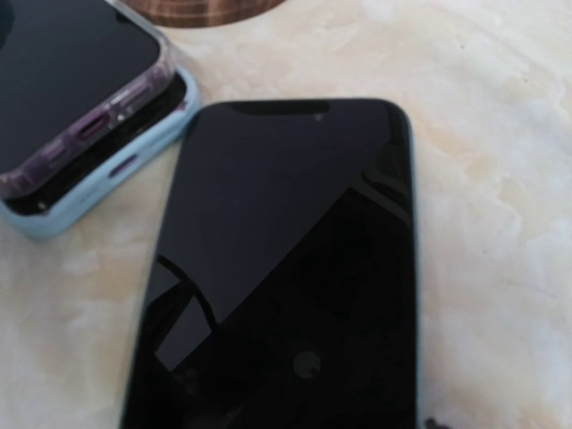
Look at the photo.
Prompt: Who's farther from the camera here, the point at (125,378) or the point at (323,127)? Tell me briefly.
Response: The point at (323,127), I'd say.

Prompt: What's the camera depth reading for the point at (175,398)? Tell me briefly.
Response: Maybe 104 mm.

Prompt: how far apart the point at (113,120) and the point at (125,378)
Tell me briefly.
Response: I'd say 75 mm.

Prompt: What's the camera depth reading for the point at (113,120)? Tell me briefly.
Response: That's 132 mm.

Prompt: How far does the point at (448,172) lie from the point of view of this shot? Tell me briefly.
Response: Close to 143 mm.

Prompt: How far is the point at (105,232) from me, looking through this camera? Tell me briefly.
Response: 134 mm from the camera.

Prompt: Quick one: depth of the point at (56,208)? Tell me briefly.
Response: The depth is 125 mm.

Prompt: Kindly provide the distance between the point at (56,208) and the point at (448,172). Tell me briefly.
Response: Roughly 122 mm in a straight line.

